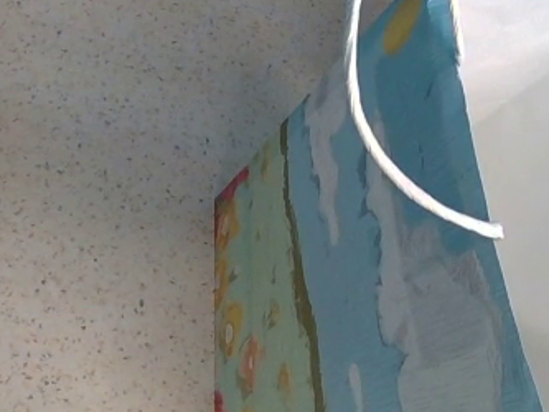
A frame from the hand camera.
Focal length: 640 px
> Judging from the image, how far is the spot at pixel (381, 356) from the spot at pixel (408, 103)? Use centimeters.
The distance is about 10.0 centimeters.
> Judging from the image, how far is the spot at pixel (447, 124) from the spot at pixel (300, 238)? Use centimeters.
The distance is about 12.3 centimeters.
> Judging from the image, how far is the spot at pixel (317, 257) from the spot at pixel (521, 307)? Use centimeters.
The distance is about 11.3 centimeters.
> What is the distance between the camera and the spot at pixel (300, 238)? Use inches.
About 13.2 inches.
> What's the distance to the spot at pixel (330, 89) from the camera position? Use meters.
Estimated at 0.327 meters.
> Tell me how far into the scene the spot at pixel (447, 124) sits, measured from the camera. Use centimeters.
The spot at pixel (447, 124) sits about 23.0 centimeters away.
